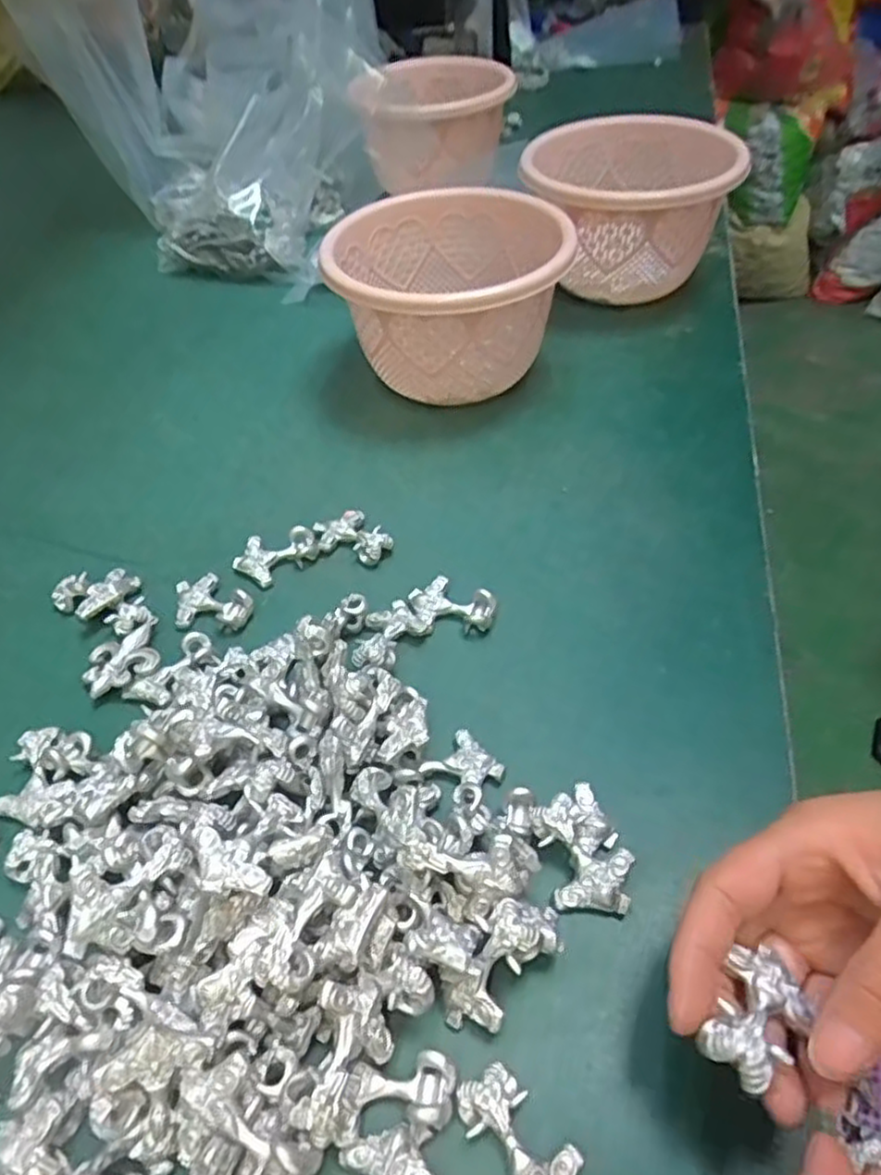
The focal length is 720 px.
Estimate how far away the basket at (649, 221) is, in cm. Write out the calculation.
Edges: (519, 171), (749, 171)
Physical size ~ 16.6 cm
Apparent size = 749 - 519 = 230 px
Distance from the camera = focal length * physical size / apparent size = 720 * 16.6 / 230 = 52.0 cm
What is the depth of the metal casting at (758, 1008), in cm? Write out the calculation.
Edges: (788, 967), (741, 1088)
Physical size ~ 3.5 cm
Apparent size = sqrt((788 - 741)**2 + (1088 - 967)**2) = 130 px
Distance from the camera = focal length * physical size / apparent size = 720 * 3.5 / 130 = 19.4 cm
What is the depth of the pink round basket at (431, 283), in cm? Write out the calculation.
Edges: (317, 260), (574, 260)
Physical size ~ 16.0 cm
Apparent size = 574 - 317 = 257 px
Distance from the camera = focal length * physical size / apparent size = 720 * 16.0 / 257 = 44.8 cm
